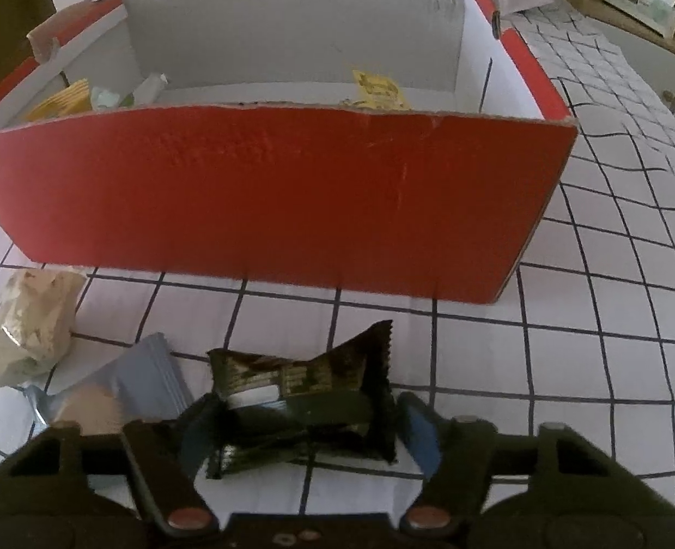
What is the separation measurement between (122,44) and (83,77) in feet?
0.204

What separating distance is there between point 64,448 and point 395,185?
4.73 inches

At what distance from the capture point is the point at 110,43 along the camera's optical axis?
0.250 meters

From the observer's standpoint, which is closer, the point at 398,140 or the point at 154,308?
the point at 398,140

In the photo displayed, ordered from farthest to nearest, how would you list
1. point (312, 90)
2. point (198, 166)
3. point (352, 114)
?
1. point (312, 90)
2. point (198, 166)
3. point (352, 114)

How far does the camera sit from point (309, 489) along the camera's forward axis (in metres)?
0.145

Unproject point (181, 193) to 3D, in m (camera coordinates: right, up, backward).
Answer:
(-0.059, 0.032, -0.146)

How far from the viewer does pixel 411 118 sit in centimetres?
10.5

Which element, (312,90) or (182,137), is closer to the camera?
(182,137)

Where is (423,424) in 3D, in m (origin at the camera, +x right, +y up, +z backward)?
(0.023, -0.038, -0.099)

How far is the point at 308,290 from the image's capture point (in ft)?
0.657

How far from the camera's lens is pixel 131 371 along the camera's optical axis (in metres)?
0.164

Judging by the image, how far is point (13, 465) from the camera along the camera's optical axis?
0.055 meters

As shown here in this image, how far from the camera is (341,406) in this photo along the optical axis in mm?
131

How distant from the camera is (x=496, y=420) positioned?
0.526 feet

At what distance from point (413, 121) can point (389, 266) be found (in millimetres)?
79

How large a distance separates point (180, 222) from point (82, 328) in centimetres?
9.0

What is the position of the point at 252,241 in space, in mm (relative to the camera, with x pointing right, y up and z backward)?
(-36, 14, -171)

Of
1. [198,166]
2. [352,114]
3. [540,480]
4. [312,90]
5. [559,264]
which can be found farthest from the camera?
[312,90]

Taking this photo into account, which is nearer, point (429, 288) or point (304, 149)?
point (304, 149)

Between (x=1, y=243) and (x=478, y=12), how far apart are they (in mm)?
365

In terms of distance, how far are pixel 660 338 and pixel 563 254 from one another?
0.264ft

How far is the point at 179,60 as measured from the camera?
11.85 inches
